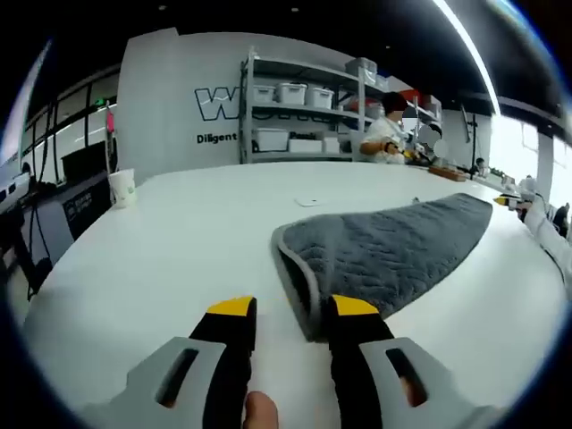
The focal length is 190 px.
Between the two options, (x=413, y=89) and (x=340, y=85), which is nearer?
(x=340, y=85)

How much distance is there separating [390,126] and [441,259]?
5.062 ft

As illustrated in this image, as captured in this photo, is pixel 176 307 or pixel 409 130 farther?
pixel 409 130

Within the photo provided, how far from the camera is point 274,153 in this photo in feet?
6.875

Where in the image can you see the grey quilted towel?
(384, 250)

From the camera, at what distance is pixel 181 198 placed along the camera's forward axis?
390 mm

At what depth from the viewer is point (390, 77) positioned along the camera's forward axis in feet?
9.432

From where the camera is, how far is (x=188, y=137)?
2.024m

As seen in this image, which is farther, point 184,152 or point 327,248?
point 184,152

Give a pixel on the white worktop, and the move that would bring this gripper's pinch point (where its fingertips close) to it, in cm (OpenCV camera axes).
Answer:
(179, 240), offset (-14.6, -1.5, 9.8)

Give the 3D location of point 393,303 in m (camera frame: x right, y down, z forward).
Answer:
(0.084, 0.072, 0.124)

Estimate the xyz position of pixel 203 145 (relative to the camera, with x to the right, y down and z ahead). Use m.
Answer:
(-1.118, -0.891, 2.158)

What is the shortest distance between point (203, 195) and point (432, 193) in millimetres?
682

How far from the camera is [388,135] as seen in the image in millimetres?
1317

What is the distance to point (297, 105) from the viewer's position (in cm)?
184.1

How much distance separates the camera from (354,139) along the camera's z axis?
1575mm

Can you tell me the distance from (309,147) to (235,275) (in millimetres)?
2401

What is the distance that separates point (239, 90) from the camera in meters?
2.052

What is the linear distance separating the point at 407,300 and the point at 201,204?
0.373 meters

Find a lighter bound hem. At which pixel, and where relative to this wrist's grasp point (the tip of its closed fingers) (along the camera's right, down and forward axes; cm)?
[313,287], offset (2.0, 0.5, 1.2)
